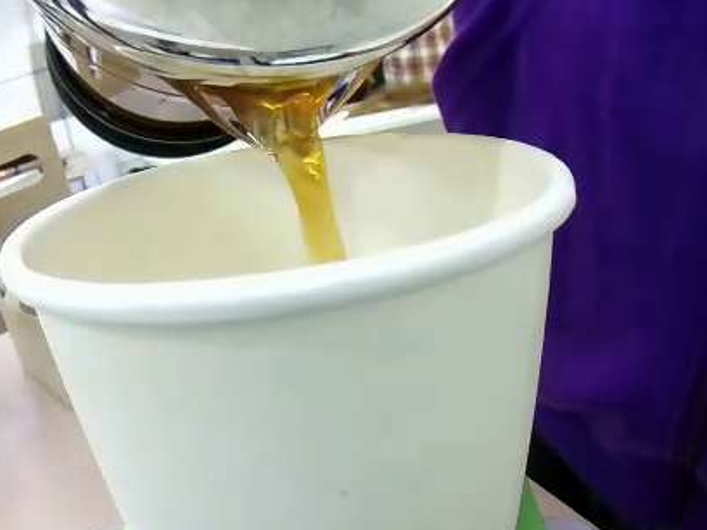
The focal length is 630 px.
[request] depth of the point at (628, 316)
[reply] Around 253mm.
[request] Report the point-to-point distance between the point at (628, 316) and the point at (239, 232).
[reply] They're about 189mm apart.
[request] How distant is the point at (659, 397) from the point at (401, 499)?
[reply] About 219mm apart.
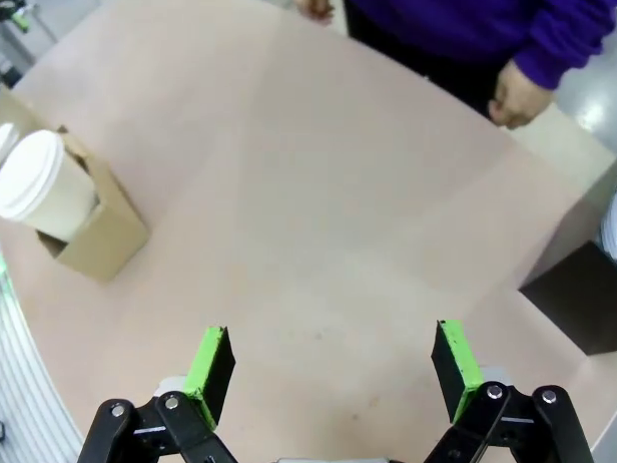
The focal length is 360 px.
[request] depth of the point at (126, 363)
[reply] Around 347mm.
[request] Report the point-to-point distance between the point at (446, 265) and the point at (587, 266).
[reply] They're about 145mm apart.
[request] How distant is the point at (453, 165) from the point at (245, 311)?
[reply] About 263mm apart.
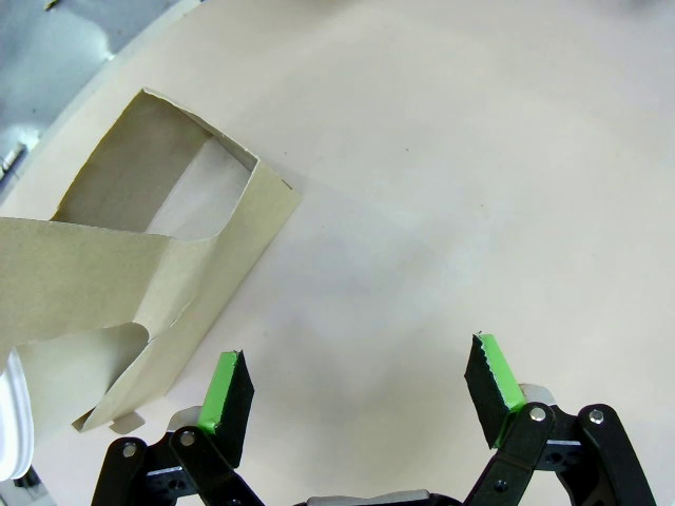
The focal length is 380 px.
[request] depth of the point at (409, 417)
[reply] Around 230mm.
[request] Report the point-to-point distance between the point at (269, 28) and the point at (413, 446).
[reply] They're about 324mm apart.
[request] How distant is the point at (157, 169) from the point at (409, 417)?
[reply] About 235mm apart.
